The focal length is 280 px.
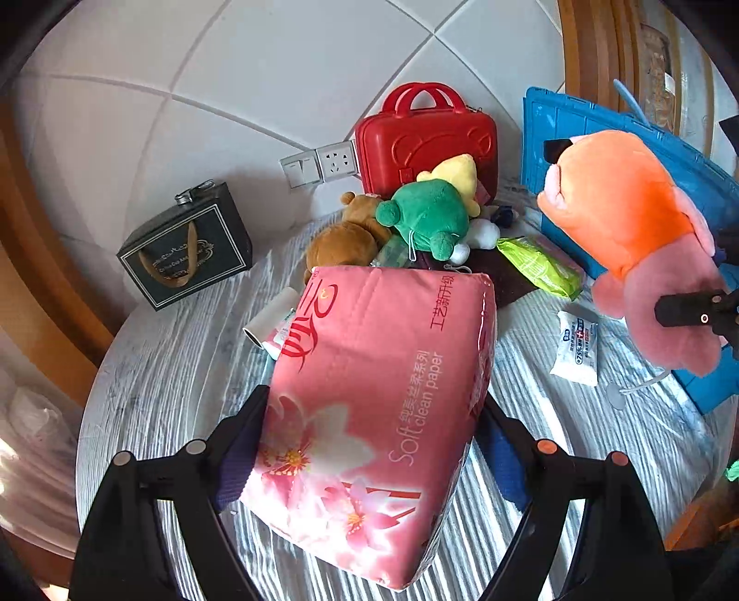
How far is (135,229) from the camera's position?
49.7cm

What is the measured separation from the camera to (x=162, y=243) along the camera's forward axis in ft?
1.488

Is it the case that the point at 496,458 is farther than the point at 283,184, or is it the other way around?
the point at 283,184

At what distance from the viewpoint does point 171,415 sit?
0.352 metres

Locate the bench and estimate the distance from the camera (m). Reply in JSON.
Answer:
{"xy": [175, 370], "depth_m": 0.414}

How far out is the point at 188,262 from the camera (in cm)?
50.4

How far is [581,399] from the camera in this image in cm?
28.0

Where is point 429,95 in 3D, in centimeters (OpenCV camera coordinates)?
(13.7, -49.5, 49.6)

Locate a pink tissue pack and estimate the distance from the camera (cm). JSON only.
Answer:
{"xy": [384, 406], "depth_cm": 8.8}

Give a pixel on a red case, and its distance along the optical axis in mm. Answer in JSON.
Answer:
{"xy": [425, 134], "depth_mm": 442}

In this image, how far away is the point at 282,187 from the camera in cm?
58.9

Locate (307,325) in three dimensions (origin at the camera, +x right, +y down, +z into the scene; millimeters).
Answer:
(-25, 5, 114)

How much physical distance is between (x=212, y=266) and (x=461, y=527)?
0.623m

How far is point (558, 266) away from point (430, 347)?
0.400m

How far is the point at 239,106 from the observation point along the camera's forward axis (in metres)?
0.427

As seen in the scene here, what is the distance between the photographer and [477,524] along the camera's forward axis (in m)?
0.218

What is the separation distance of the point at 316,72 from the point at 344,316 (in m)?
0.602

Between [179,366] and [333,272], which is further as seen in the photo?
[179,366]

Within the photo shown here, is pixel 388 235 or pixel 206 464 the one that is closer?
pixel 206 464

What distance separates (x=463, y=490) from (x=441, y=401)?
242 millimetres
